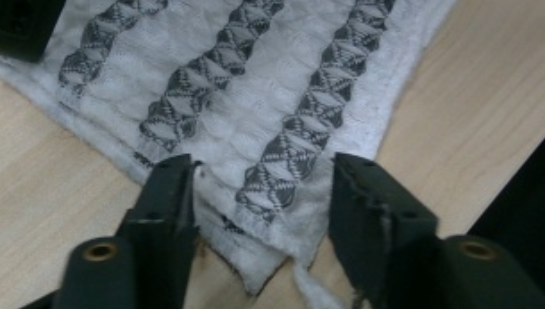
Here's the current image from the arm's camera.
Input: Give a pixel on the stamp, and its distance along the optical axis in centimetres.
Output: I can't find the stamp in this picture.
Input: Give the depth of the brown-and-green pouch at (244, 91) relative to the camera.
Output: I'd need a view that shows the brown-and-green pouch, and this one doesn't.
